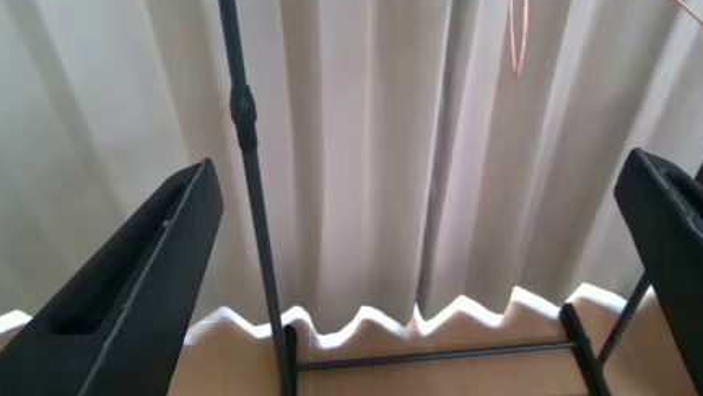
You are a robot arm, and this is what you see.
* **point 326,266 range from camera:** 1.22 metres.
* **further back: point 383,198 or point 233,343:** Point 233,343.
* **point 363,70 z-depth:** 0.94 metres.
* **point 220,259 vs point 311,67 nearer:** Point 311,67.
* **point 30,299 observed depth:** 1.34 metres.
